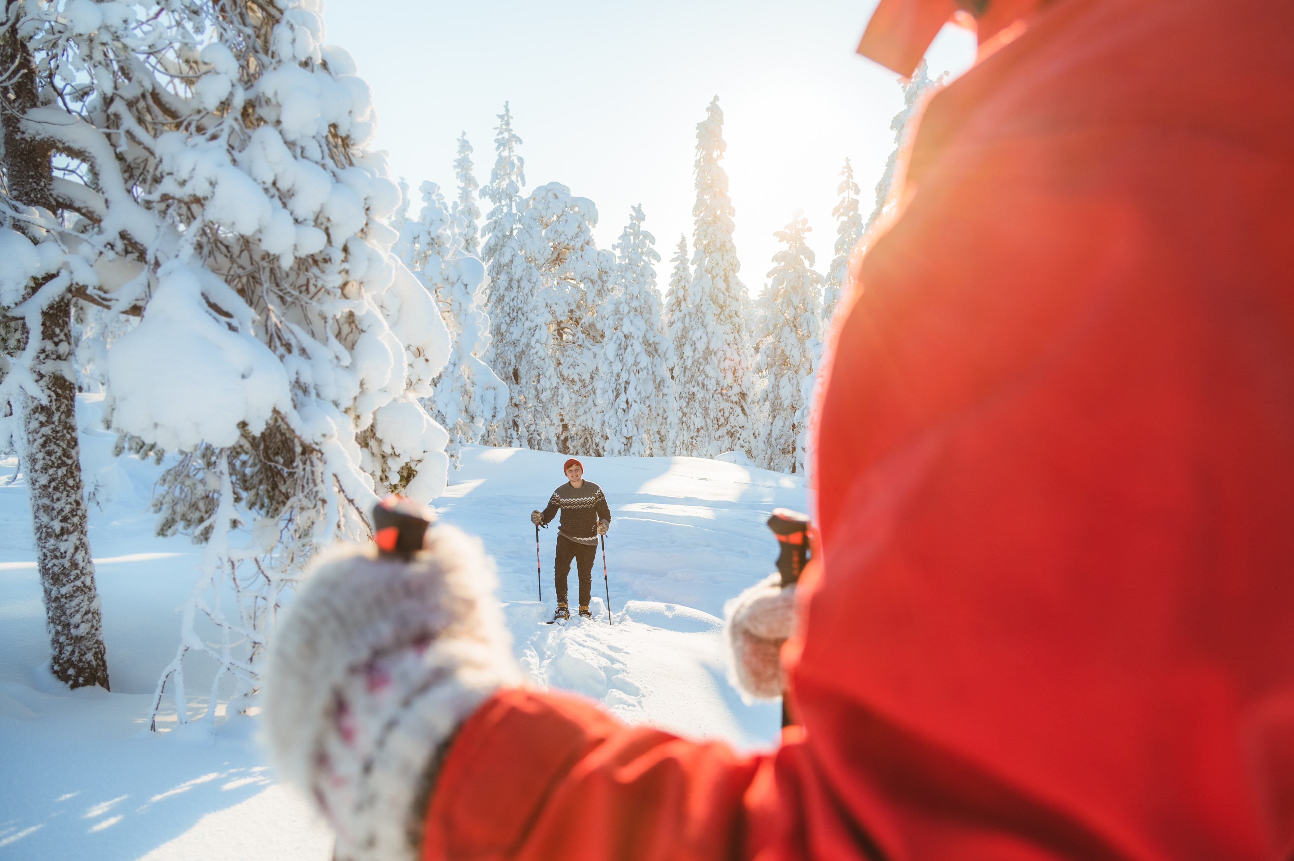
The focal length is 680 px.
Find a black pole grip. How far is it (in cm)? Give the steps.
Location: (791, 543)
Endpoints: (788, 509), (793, 584)
Size in the image = √((793 − 788)² + (584 − 509)²) = 75 px
Real size ≈ 6.9 cm
Distance = focal length × real size ÷ size in the image = 680 × 6.9 ÷ 75 = 62.6 cm
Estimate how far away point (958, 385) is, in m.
0.445
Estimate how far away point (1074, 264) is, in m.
0.438
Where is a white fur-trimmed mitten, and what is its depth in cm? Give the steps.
Location: (759, 636)
Endpoints: (751, 697), (769, 575)
Size in the image = √((769 − 751)² + (697 − 575)²) = 123 px
Real size ≈ 11.1 cm
Distance = focal length × real size ÷ size in the image = 680 × 11.1 ÷ 123 = 61.4 cm
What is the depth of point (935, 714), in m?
0.434
